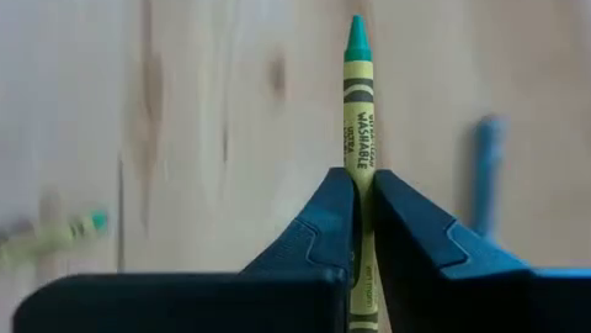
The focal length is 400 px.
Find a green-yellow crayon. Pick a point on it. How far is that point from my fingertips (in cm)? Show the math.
Where the fingertips would meet: pixel (372, 193), depth ~ 10.9 cm
Green-yellow crayon: pixel (9, 249), depth ~ 19.9 cm
Forward = object depth - fingertip depth = 19.9 - 10.9 = 9.0 cm
Right of the fingertips ~ -17.2 cm
Down from the fingertips ~ 4.4 cm
Total distance = sqrt(forward**2 + right**2 + down**2) = sqrt(9.0**2 + (-17.2)**2 + 4.4**2) = 19.9 cm
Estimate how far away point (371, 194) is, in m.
0.099
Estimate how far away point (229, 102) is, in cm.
19.9
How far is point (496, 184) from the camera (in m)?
0.172
